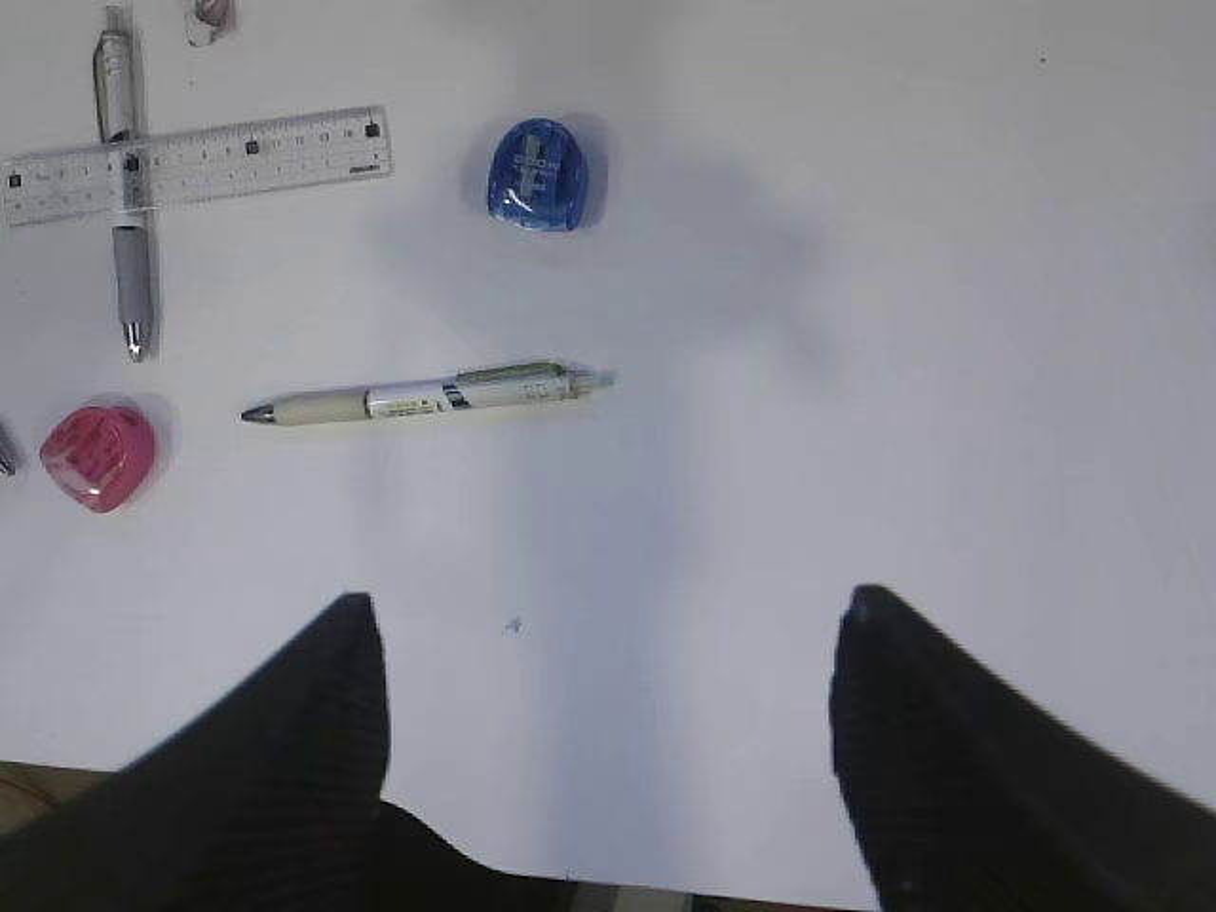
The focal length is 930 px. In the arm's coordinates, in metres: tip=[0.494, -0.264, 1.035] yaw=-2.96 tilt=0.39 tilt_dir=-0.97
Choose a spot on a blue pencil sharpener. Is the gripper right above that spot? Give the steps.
Blue pencil sharpener: at (538, 171)
Where the gripper would land: (694, 438)
Error right in the image ≈ -0.058 m
Error up in the image ≈ 0.102 m
Image right, in the arm's axes = (cos(yaw), sin(yaw)) = (cos(-2.96), sin(-2.96)) = (-0.984, -0.181)
Image up, in the arm's axes = (-sin(yaw), cos(yaw)) = (0.181, -0.984)
Move = error right · image right + error up · image up = -0.058 · (-0.984, -0.181) + 0.102 · (0.181, -0.984) = (0.076, -0.090) m
Target = tip + move = (0.494, -0.264) + (0.076, -0.090) = (0.570, -0.354) m
Distance to move = √(0.076² + (-0.090)²) = 0.118 m
Lined up (within 0.02 m)? 0.118 ≥ 0.02, so no
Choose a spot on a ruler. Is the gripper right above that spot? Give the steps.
Ruler: at (242, 160)
Where the gripper would land: (694, 438)
Error right in the image ≈ -0.188 m
Error up in the image ≈ 0.114 m
Image right, in the arm's axes = (cos(yaw), sin(yaw)) = (cos(-2.96), sin(-2.96)) = (-0.984, -0.181)
Image up, in the arm's axes = (-sin(yaw), cos(yaw)) = (0.181, -0.984)
Move = error right · image right + error up · image up = -0.188 · (-0.984, -0.181) + 0.114 · (0.181, -0.984) = (0.206, -0.078) m
Target = tip + move = (0.494, -0.264) + (0.206, -0.078) = (0.700, -0.342) m
Distance to move = √(0.206² + (-0.078)²) = 0.220 m
Lined up (within 0.02 m)? 0.220 ≥ 0.02, so no
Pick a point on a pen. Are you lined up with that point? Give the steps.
Pen: at (542, 380)
Where the gripper would land: (694, 438)
Error right in the image ≈ -0.059 m
Error up in the image ≈ 0.023 m
Image right, in the arm's axes = (cos(yaw), sin(yaw)) = (cos(-2.96), sin(-2.96)) = (-0.984, -0.181)
Image up, in the arm's axes = (-sin(yaw), cos(yaw)) = (0.181, -0.984)
Move = error right · image right + error up · image up = -0.059 · (-0.984, -0.181) + 0.023 · (0.181, -0.984) = (0.062, -0.012) m
Target = tip + move = (0.494, -0.264) + (0.062, -0.012) = (0.556, -0.276) m
Distance to move = √(0.062² + (-0.012)²) = 0.063 m
Lined up (within 0.02 m)? 0.063 ≥ 0.02, so no
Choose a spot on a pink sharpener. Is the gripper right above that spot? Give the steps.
Pink sharpener: at (99, 455)
Where the gripper would land: (694, 438)
Error right in the image ≈ -0.238 m
Error up in the image ≈ -0.006 m
Image right, in the arm's axes = (cos(yaw), sin(yaw)) = (cos(-2.96), sin(-2.96)) = (-0.984, -0.181)
Image up, in the arm's axes = (-sin(yaw), cos(yaw)) = (0.181, -0.984)
Move = error right · image right + error up · image up = -0.238 · (-0.984, -0.181) + (-0.006) · (0.181, -0.984) = (0.233, 0.049) m
Target = tip + move = (0.494, -0.264) + (0.233, 0.049) = (0.727, -0.215) m
Distance to move = √(0.233² + 0.049²) = 0.238 m
Lined up (within 0.02 m)? 0.238 ≥ 0.02, so no
